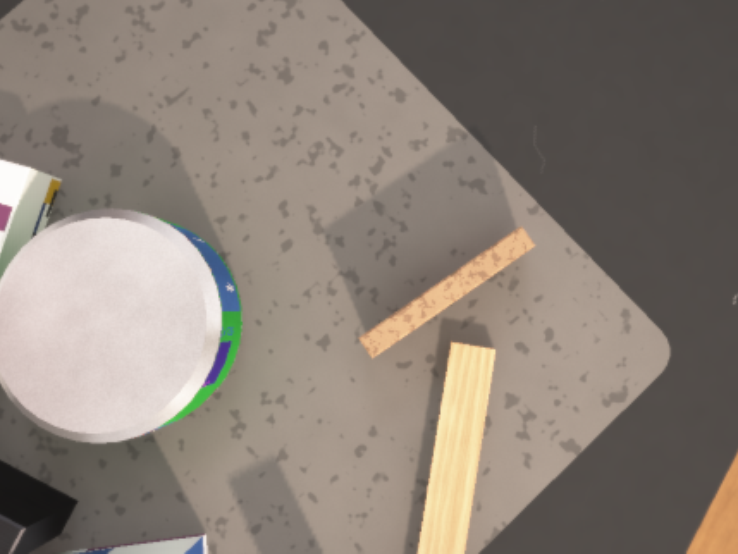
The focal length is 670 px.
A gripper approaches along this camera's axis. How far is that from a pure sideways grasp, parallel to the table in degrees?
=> ~83°.
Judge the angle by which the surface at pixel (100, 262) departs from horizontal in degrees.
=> ~0°.
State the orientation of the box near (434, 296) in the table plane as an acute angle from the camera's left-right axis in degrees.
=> ~34°.
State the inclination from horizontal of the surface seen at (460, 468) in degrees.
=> ~0°.
